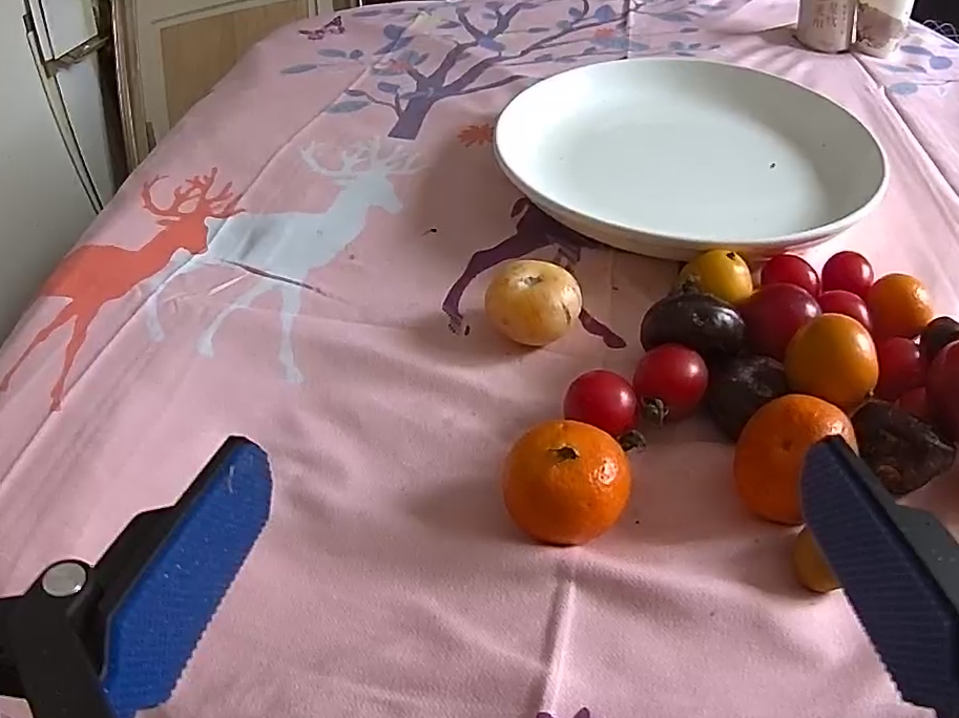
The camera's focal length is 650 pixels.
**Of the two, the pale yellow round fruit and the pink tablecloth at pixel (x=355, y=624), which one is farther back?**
pale yellow round fruit

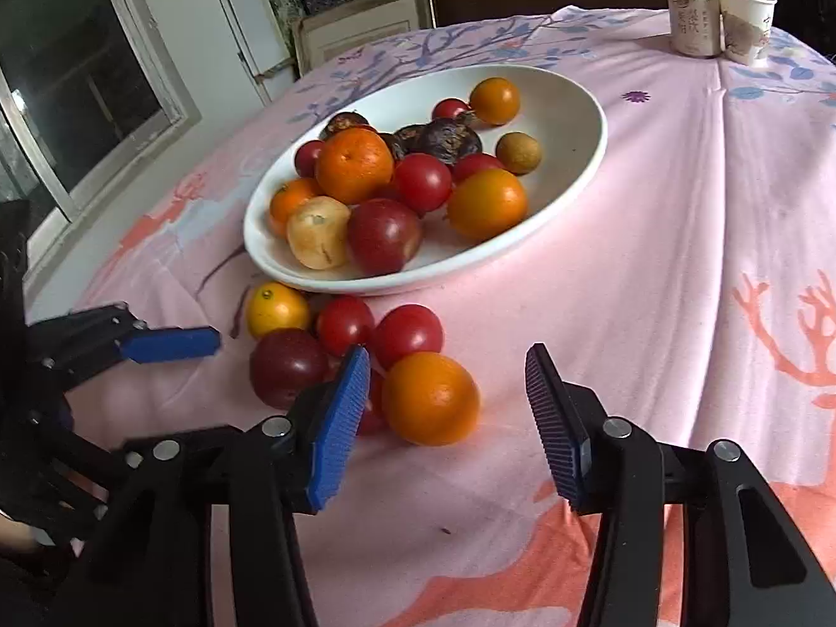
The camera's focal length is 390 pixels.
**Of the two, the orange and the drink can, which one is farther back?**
drink can

